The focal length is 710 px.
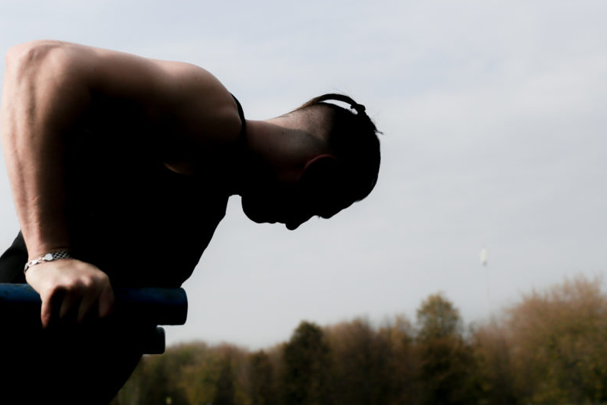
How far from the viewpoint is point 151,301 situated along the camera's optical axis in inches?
37.2

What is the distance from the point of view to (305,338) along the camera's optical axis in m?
67.0

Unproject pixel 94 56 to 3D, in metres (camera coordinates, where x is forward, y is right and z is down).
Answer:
(1.10, -0.32, -0.23)

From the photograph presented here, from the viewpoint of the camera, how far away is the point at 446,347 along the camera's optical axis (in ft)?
169

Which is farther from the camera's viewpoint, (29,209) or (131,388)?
(131,388)

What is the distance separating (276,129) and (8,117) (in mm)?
534

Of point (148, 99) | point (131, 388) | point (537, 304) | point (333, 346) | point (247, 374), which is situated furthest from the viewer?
point (247, 374)

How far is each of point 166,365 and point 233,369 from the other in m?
7.48

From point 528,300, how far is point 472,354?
6335 millimetres

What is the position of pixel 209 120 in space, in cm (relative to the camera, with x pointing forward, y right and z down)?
(121, -16, -14)

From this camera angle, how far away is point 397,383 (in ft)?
202

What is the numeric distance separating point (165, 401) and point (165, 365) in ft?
20.1

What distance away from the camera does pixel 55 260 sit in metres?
0.97

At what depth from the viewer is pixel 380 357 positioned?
6147cm

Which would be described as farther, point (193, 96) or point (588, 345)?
point (588, 345)

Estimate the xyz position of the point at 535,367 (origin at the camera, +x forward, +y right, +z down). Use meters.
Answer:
(49.44, 15.87, 11.32)

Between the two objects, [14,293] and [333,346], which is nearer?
[14,293]

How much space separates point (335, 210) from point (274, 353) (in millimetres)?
77251

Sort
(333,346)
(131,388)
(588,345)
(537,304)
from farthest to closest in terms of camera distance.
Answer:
(333,346)
(537,304)
(588,345)
(131,388)

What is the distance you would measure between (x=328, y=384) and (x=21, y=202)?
2589 inches

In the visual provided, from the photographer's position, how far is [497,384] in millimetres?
54212

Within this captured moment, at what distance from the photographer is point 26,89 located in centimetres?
104

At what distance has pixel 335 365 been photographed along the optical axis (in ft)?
211
